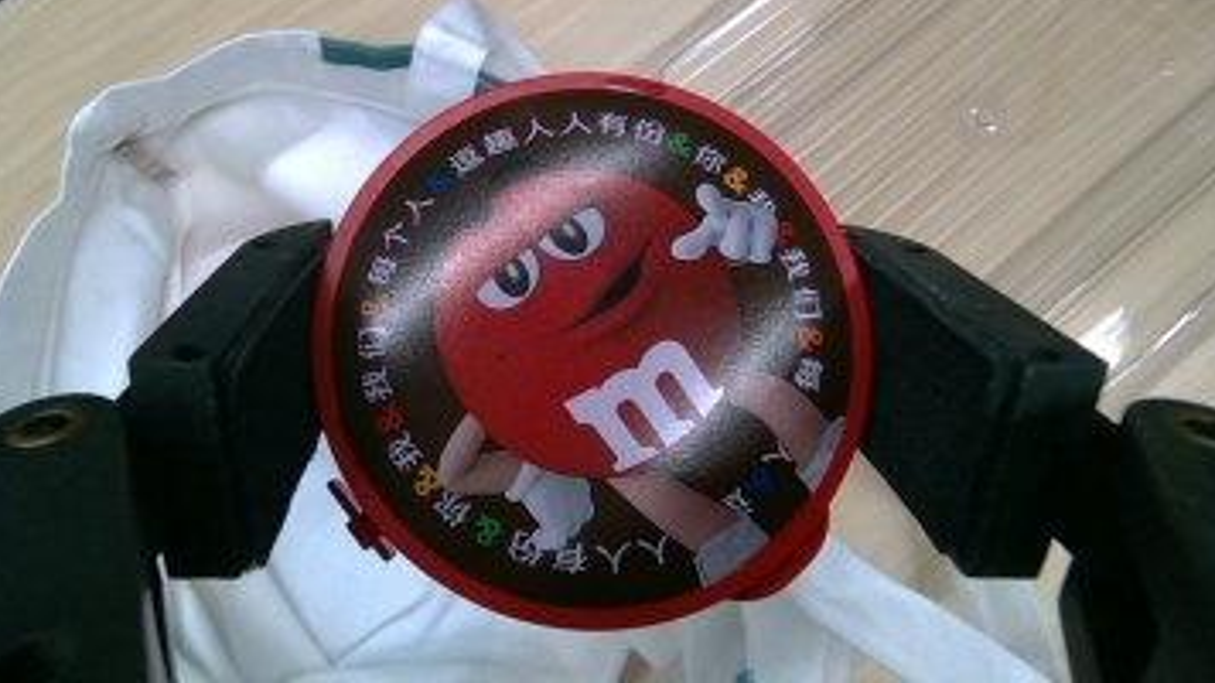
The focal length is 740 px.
Q: Which way should I slide the picture under the crop box to centre the cloth bag at x=226, y=148, left or right?
A: Right.
Q: To get the cloth bag at x=226, y=148 centred in the shot as soon as possible, should the camera turn right or left?
A: Left.
